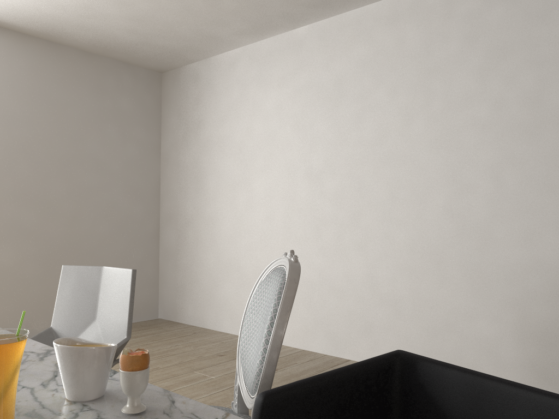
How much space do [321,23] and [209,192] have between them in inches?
65.8

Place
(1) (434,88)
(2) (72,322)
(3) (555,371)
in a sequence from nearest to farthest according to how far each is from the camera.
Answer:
(2) (72,322), (3) (555,371), (1) (434,88)

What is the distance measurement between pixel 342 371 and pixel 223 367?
2125 millimetres

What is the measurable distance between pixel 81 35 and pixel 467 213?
3135mm

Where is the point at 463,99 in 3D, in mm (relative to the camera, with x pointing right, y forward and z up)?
(1062, 2799, 639)

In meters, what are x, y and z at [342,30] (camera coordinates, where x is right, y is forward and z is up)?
(0.44, 3.36, 1.24)

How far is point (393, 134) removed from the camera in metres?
3.08

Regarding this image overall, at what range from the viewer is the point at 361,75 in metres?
3.25

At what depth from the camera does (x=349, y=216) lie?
328 centimetres

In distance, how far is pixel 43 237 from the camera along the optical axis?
12.6 ft

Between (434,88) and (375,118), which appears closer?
(434,88)

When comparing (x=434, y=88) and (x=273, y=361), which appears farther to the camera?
(x=434, y=88)

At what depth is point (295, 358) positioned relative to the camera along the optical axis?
3.26 m

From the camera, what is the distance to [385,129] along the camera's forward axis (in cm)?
312

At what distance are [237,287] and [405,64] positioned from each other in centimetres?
213

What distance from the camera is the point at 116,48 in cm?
406

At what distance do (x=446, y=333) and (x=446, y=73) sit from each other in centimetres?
153

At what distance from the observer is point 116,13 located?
340 centimetres

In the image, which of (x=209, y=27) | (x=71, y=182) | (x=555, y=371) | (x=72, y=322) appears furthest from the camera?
(x=71, y=182)

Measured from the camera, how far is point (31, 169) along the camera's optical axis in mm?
3779

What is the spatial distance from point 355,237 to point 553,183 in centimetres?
122

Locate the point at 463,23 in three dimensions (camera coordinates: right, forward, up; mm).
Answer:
(1067, 2812, 1080)

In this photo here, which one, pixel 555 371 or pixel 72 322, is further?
pixel 555 371
